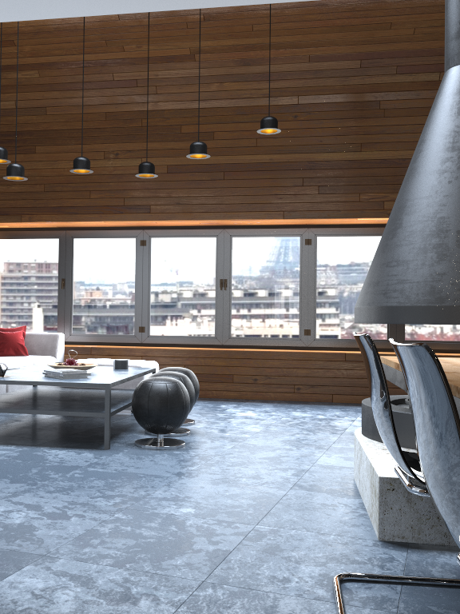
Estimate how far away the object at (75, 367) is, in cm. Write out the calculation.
Opposite edges: (48, 366), (95, 366)
Actual size ≈ 37.3 cm
Size in the image = 95 - 48 = 47 px
Focal length ≈ 710 px
Distance = focal length * actual size / size in the image = 710 * 37.3 / 47 = 563.5 cm
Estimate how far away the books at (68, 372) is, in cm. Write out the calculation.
Opposite edges: (43, 373), (88, 373)
Actual size ≈ 31.8 cm
Size in the image = 88 - 43 = 45 px
Distance = focal length * actual size / size in the image = 710 * 31.8 / 45 = 501.7 cm
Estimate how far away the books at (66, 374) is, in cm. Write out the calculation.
Opposite edges: (43, 374), (89, 374)
Actual size ≈ 32.9 cm
Size in the image = 89 - 43 = 46 px
Distance = focal length * actual size / size in the image = 710 * 32.9 / 46 = 507.8 cm
